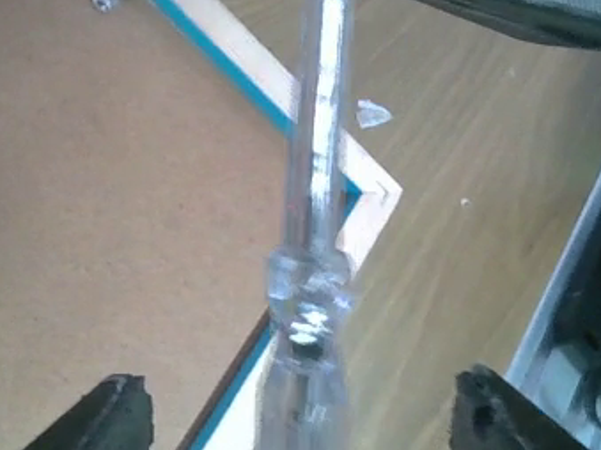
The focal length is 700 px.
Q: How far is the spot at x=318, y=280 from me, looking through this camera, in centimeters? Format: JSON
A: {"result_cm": 9.7}
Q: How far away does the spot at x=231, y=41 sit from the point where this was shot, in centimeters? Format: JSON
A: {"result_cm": 24.4}
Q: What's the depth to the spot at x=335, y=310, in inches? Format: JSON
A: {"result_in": 3.9}
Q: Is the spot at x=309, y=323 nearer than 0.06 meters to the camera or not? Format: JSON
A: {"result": false}
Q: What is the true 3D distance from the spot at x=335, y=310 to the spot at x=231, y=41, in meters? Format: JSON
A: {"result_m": 0.168}
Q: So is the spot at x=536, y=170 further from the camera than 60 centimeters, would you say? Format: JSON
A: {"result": false}
